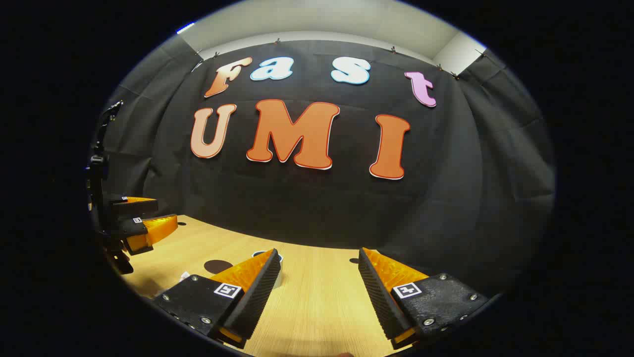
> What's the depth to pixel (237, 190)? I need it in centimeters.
60.8 cm
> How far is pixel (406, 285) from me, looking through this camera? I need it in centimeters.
6.3 cm
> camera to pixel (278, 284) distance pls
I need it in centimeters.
29.3 cm
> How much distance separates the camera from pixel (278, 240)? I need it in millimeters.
623 mm
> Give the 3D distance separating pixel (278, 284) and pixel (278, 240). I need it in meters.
0.339 m
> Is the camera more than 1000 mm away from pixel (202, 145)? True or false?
false
